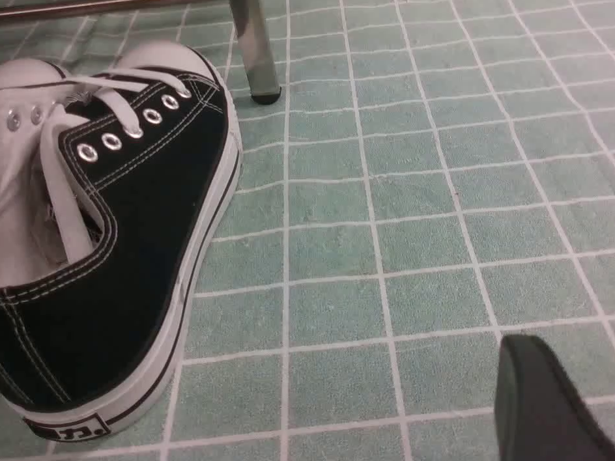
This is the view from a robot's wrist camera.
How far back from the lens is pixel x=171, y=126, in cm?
32 cm
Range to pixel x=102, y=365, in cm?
25 cm
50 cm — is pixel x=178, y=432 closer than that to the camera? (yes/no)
yes
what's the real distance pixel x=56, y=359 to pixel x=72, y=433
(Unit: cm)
4 cm
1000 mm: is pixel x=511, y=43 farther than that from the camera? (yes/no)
no
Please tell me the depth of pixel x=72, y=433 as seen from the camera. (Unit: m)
0.25 m
